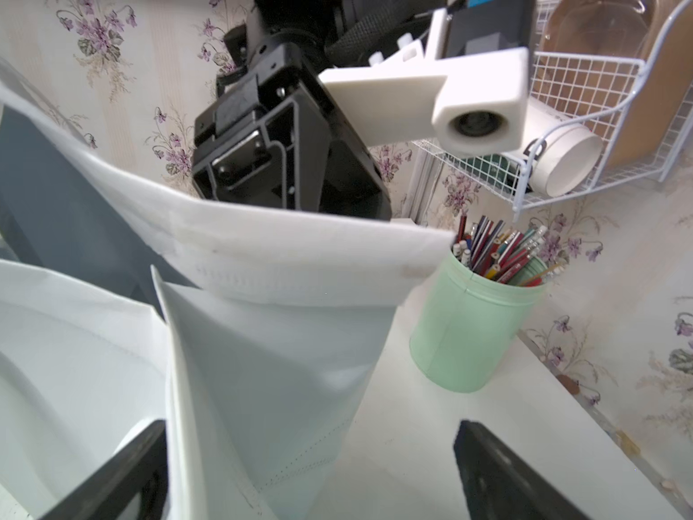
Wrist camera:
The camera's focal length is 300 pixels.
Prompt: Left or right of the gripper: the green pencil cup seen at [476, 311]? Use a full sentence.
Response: To grasp the green pencil cup seen at [476, 311], the jaws have to slide right.

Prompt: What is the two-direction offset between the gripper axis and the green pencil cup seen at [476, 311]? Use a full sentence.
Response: To line the gripper up with the green pencil cup seen at [476, 311] in its own frame, it should move 16.8 cm right and 9.0 cm down.

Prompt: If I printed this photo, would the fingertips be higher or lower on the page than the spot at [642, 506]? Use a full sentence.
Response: In the photo, the fingertips appear higher than the spot at [642, 506].

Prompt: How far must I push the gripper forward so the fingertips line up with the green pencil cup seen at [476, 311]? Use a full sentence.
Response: The forward distance from the fingertips along the tool axis to the green pencil cup seen at [476, 311] is 19.7 cm.

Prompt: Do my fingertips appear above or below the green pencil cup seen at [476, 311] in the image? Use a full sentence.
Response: The fingertips appear below the green pencil cup seen at [476, 311] in the image.

